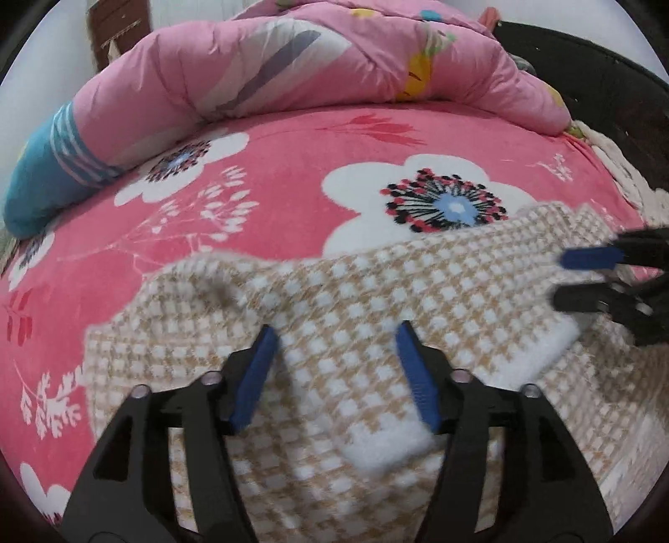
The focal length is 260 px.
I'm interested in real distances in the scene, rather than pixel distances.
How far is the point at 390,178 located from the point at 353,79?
0.930 feet

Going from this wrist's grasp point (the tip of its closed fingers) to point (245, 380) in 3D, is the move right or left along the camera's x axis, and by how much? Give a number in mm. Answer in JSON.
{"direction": "left", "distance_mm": 29}

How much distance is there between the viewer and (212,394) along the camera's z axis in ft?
0.211

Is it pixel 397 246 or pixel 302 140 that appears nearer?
pixel 397 246

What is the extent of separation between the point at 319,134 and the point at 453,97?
0.385 metres

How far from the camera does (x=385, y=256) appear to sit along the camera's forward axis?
0.418ft

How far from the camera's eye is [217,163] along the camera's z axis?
1.037ft

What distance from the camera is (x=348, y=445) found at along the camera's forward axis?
0.079 meters

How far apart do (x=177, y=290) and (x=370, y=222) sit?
0.154 metres

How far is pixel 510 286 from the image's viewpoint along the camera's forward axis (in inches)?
4.58

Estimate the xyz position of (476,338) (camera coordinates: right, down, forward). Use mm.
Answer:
(63, 33, 100)

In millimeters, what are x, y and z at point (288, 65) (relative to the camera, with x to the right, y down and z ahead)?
(-85, -356, 349)

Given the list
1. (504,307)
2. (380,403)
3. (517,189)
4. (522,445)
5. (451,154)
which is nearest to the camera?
(522,445)

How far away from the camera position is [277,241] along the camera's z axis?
202mm

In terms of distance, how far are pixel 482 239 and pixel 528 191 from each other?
0.664 feet

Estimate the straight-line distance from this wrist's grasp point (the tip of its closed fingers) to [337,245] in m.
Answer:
0.081

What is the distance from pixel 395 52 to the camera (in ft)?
1.176

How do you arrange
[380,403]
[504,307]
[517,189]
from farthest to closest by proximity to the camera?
1. [517,189]
2. [504,307]
3. [380,403]

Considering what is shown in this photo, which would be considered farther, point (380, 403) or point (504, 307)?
point (504, 307)

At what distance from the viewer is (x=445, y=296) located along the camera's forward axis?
0.113 metres

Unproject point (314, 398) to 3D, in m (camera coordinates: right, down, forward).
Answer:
(-0.009, 0.055, 0.096)

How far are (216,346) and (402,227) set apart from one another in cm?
16.3

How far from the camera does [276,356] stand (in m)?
0.109

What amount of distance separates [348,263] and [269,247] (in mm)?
93

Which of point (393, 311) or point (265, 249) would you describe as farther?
point (265, 249)

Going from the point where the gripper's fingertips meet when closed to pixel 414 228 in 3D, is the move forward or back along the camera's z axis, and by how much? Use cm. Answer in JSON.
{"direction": "forward", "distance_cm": 7.4}

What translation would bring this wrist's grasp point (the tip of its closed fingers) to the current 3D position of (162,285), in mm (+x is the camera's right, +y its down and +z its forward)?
(-106, -22, 1)
